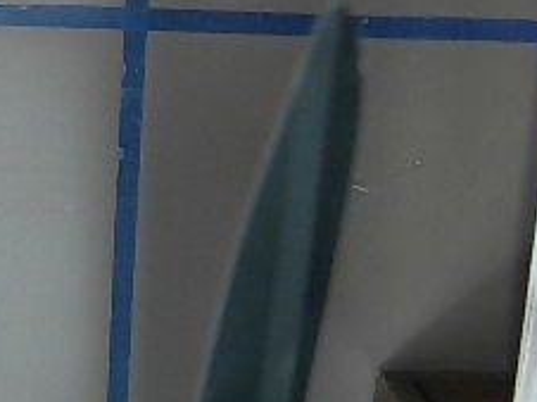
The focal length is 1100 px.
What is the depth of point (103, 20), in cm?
47.8
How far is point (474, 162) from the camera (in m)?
0.499
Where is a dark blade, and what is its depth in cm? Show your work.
Position in the image: (274, 303)
Edge pixels: (217, 338), (312, 360)
Size in the image = sqrt((312 - 217)^2 + (360 - 338)^2) = 98 px
Actual size: about 1.2 cm
Depth = focal length * actual size / size in the image = 1100 * 1.2 / 98 = 13.5 cm
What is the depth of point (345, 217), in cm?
51.9
